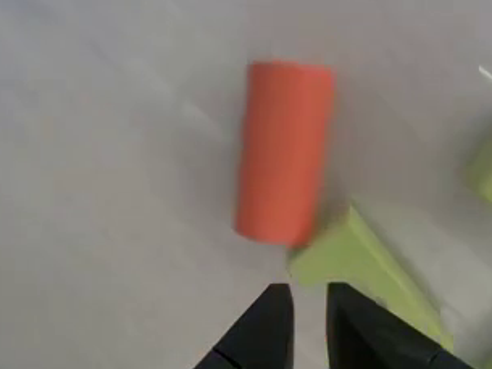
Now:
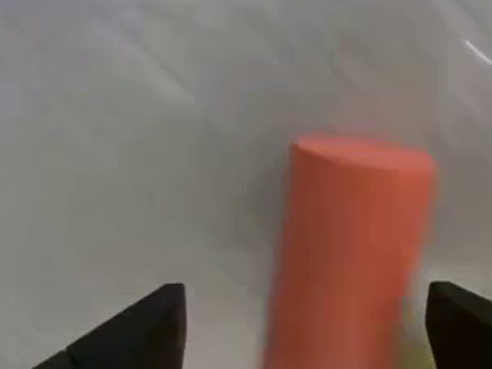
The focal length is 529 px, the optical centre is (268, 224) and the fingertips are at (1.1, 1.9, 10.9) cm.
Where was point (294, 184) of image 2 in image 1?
[250, 90]
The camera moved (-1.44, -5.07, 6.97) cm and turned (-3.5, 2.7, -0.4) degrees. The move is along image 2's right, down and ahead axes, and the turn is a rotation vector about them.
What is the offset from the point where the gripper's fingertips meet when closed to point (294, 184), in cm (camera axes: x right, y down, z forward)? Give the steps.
Match in image 1: (250, 90)
Lens distortion: small
With the camera's turn undone = (250, 90) rotated by (3.5, -2.7, 0.4) degrees = (226, 54)
Parallax in y = 54 - 184 = -130 px
Pixels from centre = 54 - 224 = -170 px
Depth = (focal length * move down - pixels from centre * move ahead) / parallax = (529 * (-5.07) - (-170) * 6.97) / (-130) = (-2682.03 - (-1184.9)) / (-130) = -1497.13 / (-130) = 11.5 cm
Right of the camera = (x - centre x) * depth / focal length = (294 - 268) * 11.5 / 529 = 0.6 cm
Down from the camera = (y - centre y) * depth / focal length = (184 - 224) * 11.5 / 529 = -0.9 cm
From the fingertips = (right, down, depth) - fingertips = (0.6, -0.9, 11.5) - (1.1, 1.9, 10.9) = (-0.5, -2.8, 0.6) cm
Between the fingers? no
